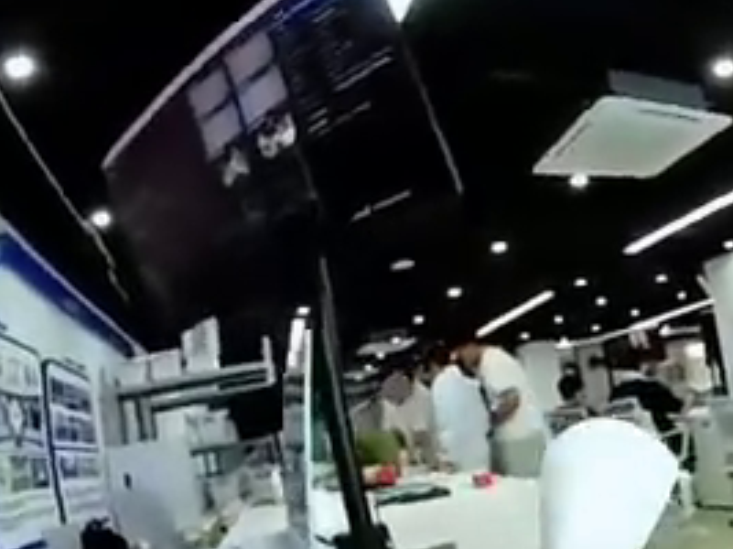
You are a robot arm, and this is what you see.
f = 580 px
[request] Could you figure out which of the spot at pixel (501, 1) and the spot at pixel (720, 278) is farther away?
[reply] The spot at pixel (720, 278)
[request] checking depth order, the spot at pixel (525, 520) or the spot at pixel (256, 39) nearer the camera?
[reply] The spot at pixel (256, 39)
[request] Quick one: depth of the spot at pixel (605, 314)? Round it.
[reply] Roughly 5.2 m
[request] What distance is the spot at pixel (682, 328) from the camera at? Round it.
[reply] Roughly 4.8 m
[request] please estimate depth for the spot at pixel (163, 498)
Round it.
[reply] Roughly 4.2 m
